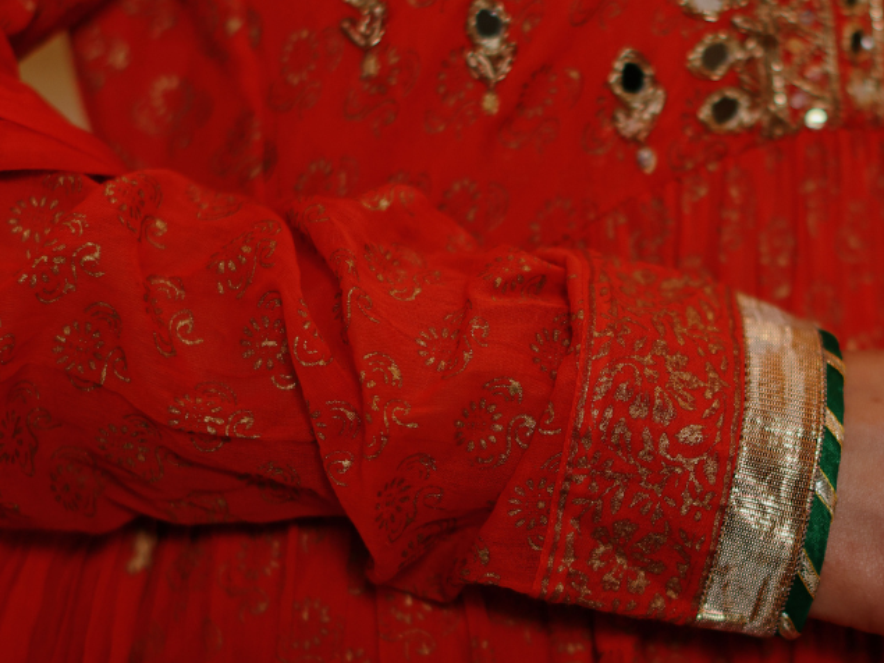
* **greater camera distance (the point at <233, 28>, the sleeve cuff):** The point at <233, 28>
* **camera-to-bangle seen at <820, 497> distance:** 0.393 m
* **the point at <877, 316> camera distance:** 0.482 m
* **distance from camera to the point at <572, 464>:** 0.385 m
